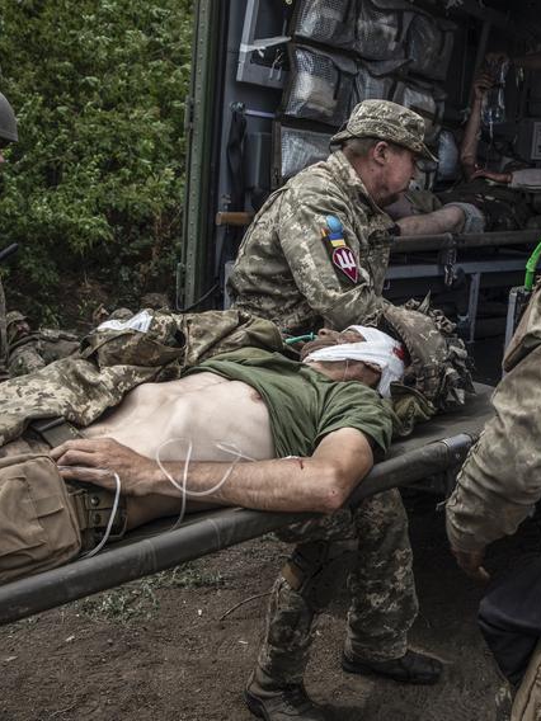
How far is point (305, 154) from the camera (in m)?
4.395
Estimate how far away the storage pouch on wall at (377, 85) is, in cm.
502.0
